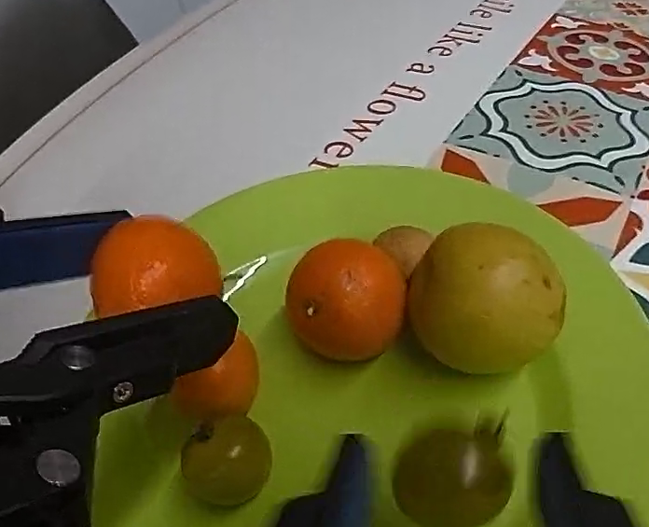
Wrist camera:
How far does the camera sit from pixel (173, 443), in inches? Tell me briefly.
Roughly 7.6 inches from the viewpoint.
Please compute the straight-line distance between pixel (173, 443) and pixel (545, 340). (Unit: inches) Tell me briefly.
About 5.2 inches apart.
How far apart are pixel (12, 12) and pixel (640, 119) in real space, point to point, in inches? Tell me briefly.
18.8 inches or so.
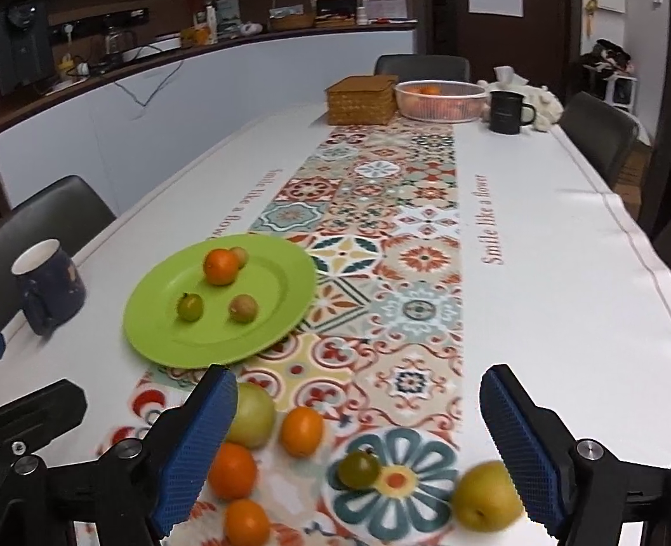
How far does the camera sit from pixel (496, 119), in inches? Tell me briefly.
Roughly 32.4 inches from the viewpoint.
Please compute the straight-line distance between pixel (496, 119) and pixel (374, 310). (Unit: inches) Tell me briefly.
About 26.9 inches apart.
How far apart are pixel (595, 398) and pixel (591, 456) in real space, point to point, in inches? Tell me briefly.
10.5 inches or so.
